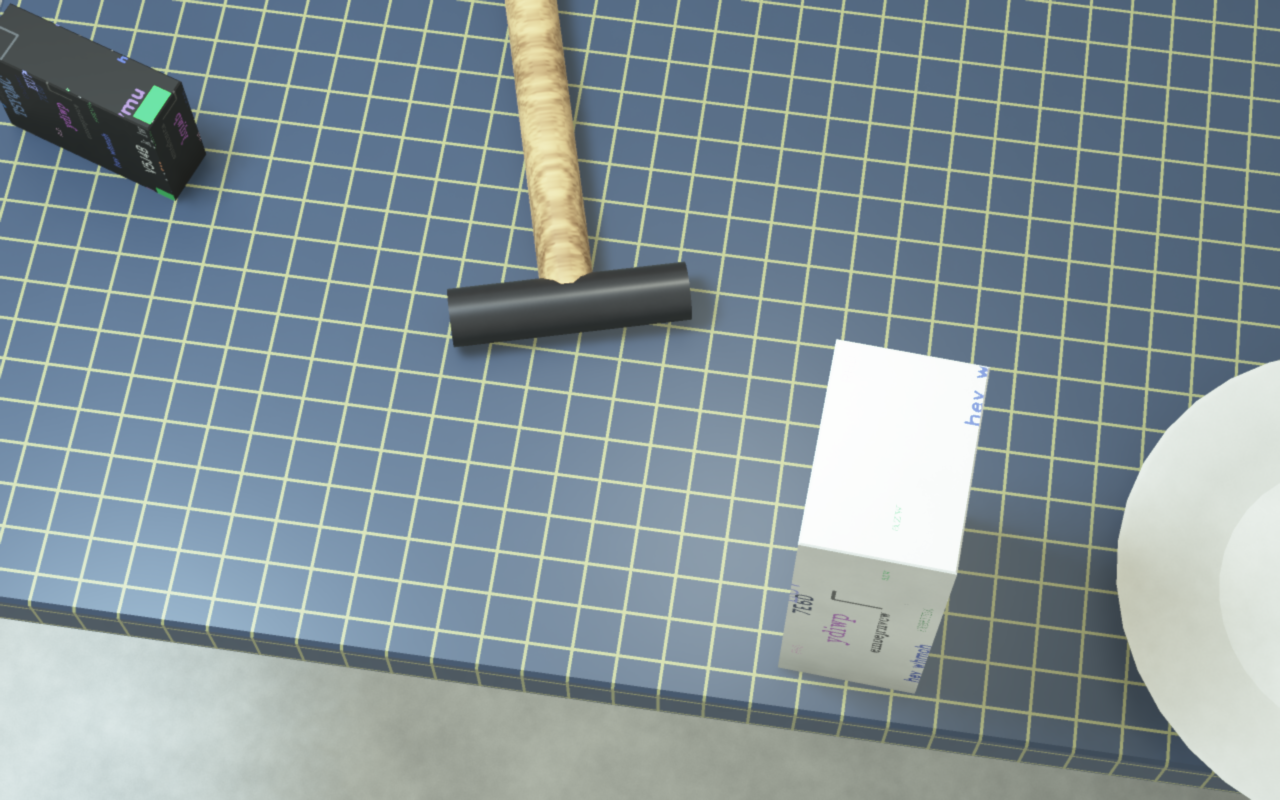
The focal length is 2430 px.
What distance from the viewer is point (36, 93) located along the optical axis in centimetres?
111.7

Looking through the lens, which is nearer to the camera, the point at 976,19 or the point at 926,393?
the point at 926,393

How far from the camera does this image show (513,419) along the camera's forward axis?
110.8 centimetres

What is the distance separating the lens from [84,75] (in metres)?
1.100

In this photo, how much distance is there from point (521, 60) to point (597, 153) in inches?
2.24

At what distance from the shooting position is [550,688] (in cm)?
107.4

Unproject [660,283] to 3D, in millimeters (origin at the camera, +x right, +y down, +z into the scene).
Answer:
(9, -53, 1105)

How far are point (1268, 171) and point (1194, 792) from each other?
0.703 metres

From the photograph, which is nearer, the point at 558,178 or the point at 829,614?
the point at 829,614

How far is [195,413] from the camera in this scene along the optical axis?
43.68 inches

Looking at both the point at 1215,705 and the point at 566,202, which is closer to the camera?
the point at 1215,705

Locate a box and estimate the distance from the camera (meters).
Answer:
(97, 103), 1.094 meters

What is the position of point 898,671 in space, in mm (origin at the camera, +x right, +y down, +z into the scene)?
(110, 115, 1031)

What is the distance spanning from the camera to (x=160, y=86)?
1098 millimetres

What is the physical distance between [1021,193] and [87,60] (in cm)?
43.9

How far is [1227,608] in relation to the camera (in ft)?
3.500

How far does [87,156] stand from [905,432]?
0.447 meters

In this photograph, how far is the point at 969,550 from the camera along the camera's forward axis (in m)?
1.082
